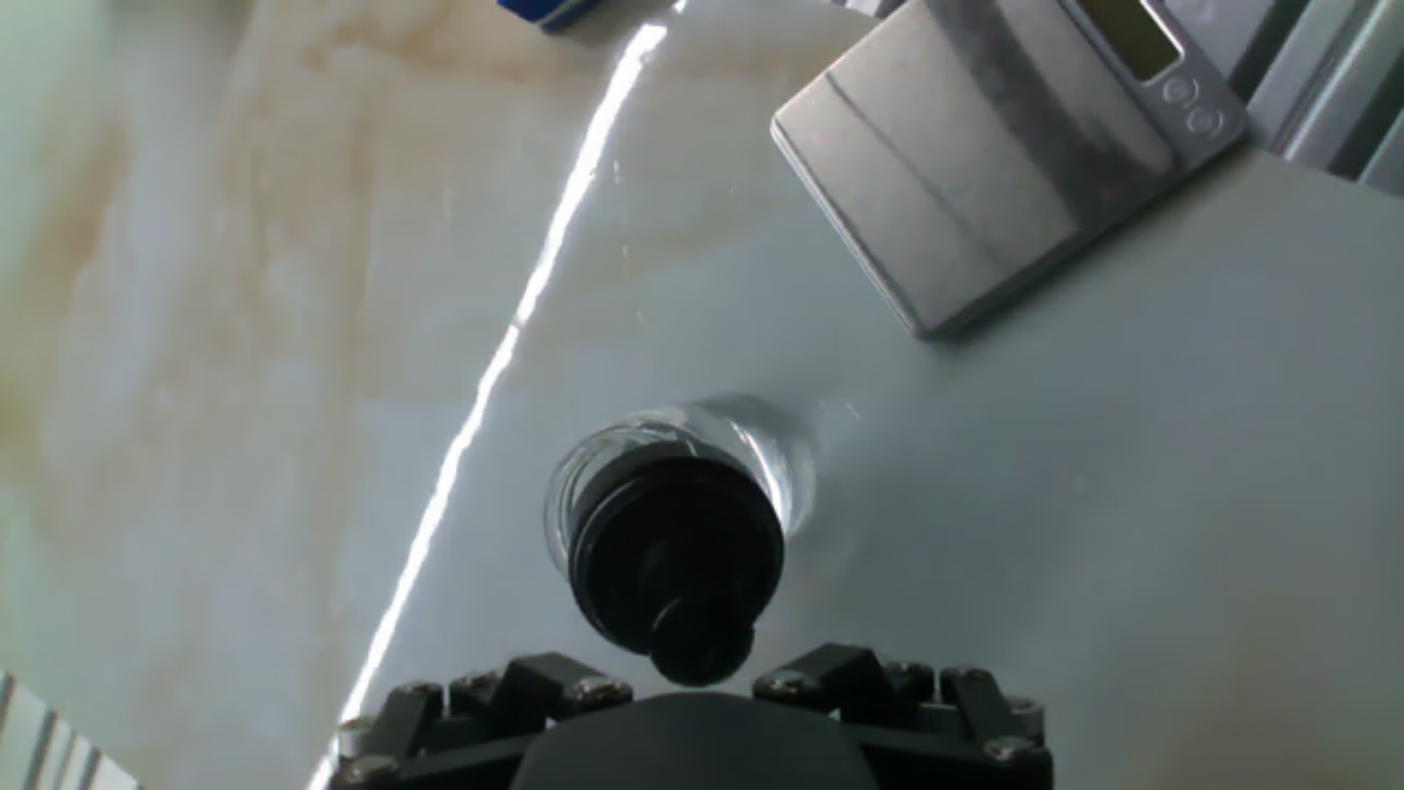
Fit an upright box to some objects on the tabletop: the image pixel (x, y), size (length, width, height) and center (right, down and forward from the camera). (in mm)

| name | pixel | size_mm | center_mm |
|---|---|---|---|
| clear bottle with black cap | [670, 527] | [94, 46, 170] | [1, 34, 315] |

